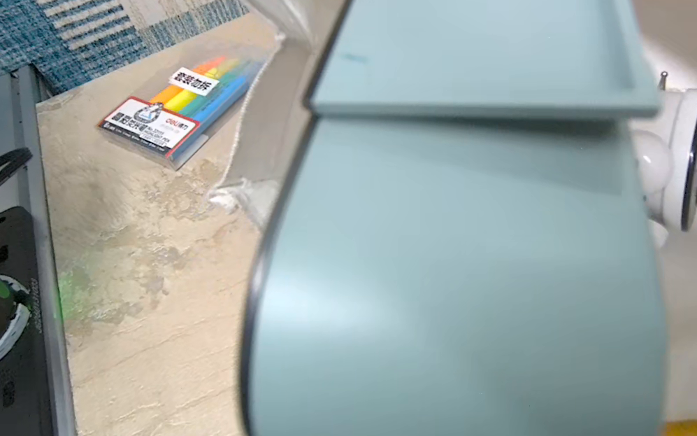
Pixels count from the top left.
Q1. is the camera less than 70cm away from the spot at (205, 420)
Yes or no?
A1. Yes.

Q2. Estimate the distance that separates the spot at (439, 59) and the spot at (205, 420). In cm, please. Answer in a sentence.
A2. From the spot at (439, 59) to the spot at (205, 420) it is 28.8cm.

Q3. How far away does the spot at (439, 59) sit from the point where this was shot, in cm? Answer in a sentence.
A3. Seen from the camera, the spot at (439, 59) lies at a depth of 6.7cm.

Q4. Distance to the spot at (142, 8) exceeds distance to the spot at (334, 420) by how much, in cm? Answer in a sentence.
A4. The additional distance from the camera to the spot at (142, 8), beyond the spot at (334, 420), is 53.2cm.

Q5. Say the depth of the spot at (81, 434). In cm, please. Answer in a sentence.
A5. The distance between the lens and the spot at (81, 434) is 32.5cm.

